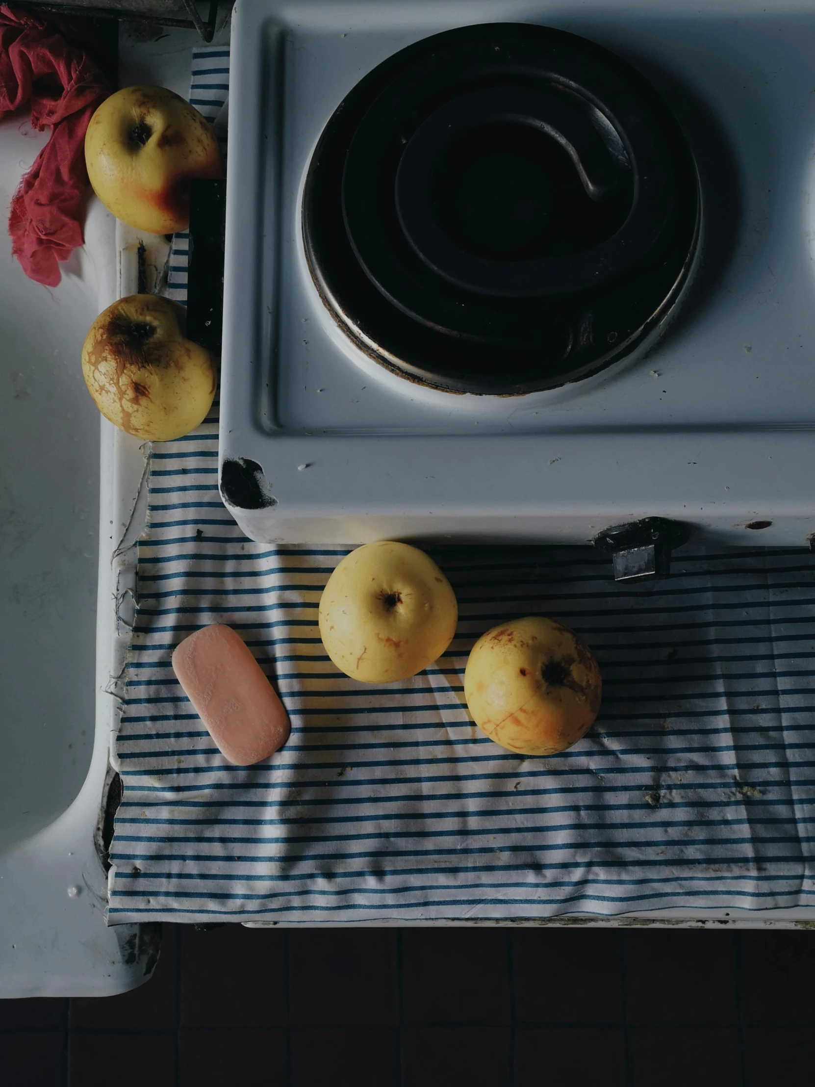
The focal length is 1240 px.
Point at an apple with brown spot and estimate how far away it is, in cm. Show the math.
Pixel: (149, 157)
Endpoints: (140, 87), (159, 233)
Size in pixels = sqrt((159 - 140)**2 + (233 - 87)**2) = 147 px
Real size ~ 7.9 cm
Distance = focal length * real size / size in pixels = 1240 * 7.9 / 147 = 66.6 cm
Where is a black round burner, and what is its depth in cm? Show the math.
Pixel: (499, 209)
Endpoints: (303, 238), (695, 179)
Size in pixels = sqrt((695 - 303)**2 + (238 - 179)**2) = 396 px
Real size ~ 17.5 cm
Distance = focal length * real size / size in pixels = 1240 * 17.5 / 396 = 54.8 cm
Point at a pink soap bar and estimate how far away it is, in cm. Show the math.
Pixel: (230, 695)
Endpoints: (194, 633), (267, 757)
Size in pixels = sqrt((267 - 194)**2 + (757 - 633)**2) = 144 px
Real size ~ 7.8 cm
Distance = focal length * real size / size in pixels = 1240 * 7.8 / 144 = 67.2 cm
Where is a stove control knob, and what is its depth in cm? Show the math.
Pixel: (642, 547)
Endpoints: (601, 550), (689, 535)
Size in pixels = sqrt((689 - 601)**2 + (550 - 535)**2) = 89 px
Real size ~ 4.1 cm
Distance = focal length * real size / size in pixels = 1240 * 4.1 / 89 = 57.1 cm
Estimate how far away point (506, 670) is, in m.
0.63
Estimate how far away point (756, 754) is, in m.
0.67
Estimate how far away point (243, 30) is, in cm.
56.8
